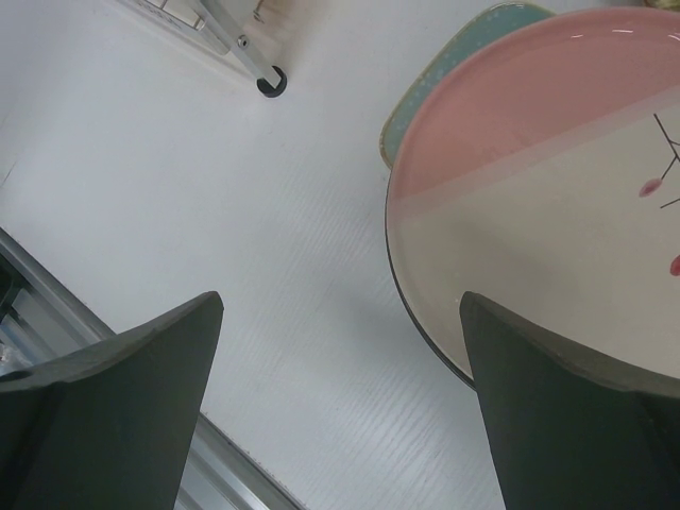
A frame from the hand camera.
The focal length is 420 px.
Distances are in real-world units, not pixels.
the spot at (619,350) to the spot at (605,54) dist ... 6 inches.
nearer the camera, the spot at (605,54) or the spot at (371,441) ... The spot at (605,54).
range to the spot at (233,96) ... 14 inches.
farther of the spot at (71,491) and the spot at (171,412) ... The spot at (171,412).
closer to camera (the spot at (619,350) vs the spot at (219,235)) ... The spot at (619,350).
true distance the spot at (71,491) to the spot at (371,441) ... 9 inches.
